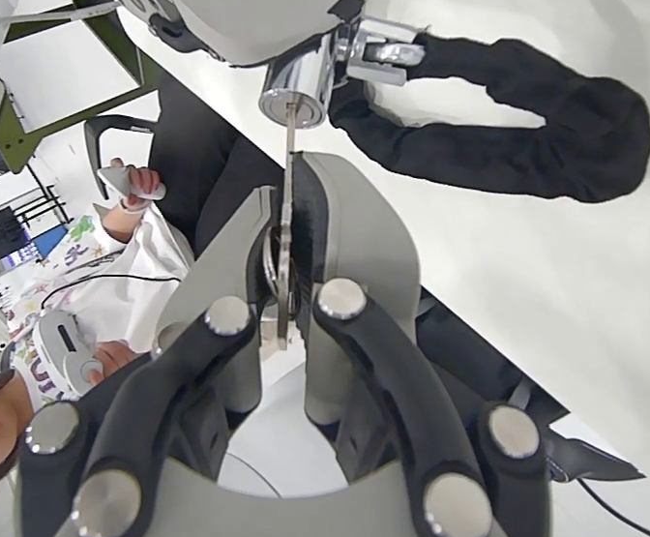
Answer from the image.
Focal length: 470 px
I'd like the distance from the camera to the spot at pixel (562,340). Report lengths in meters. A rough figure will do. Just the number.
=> 0.30
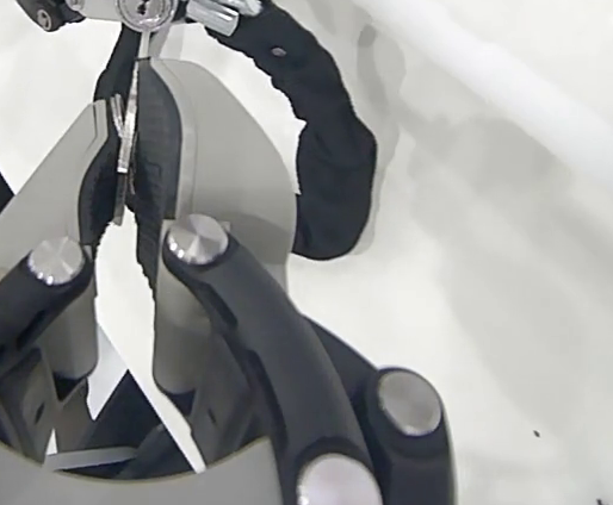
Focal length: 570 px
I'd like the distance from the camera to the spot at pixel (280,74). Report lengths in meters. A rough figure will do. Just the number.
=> 0.21
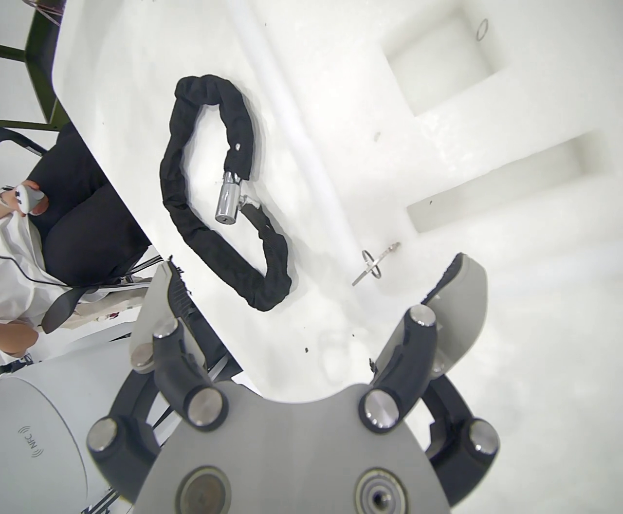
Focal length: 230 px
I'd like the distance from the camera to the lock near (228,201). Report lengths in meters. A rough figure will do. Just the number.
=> 0.21
